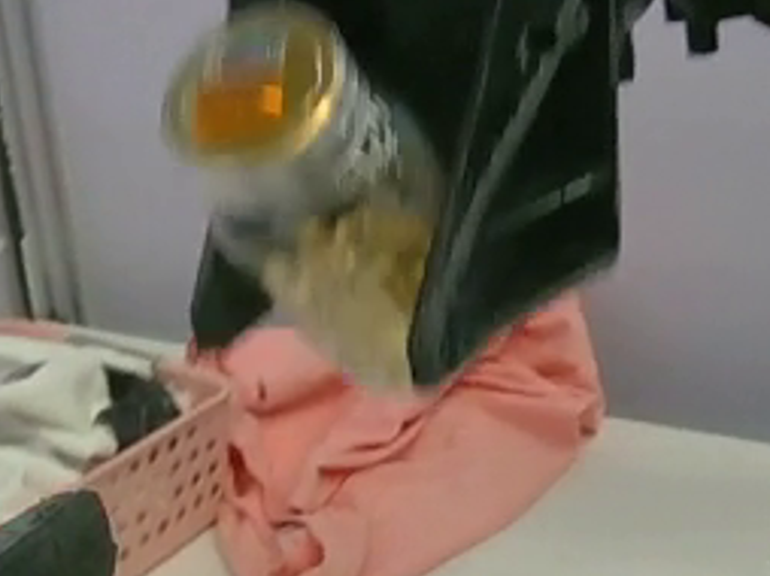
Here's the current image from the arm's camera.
Prompt: Roughly how long would you say the bottle seen at x=322, y=171 is, in mm?
Response: 68

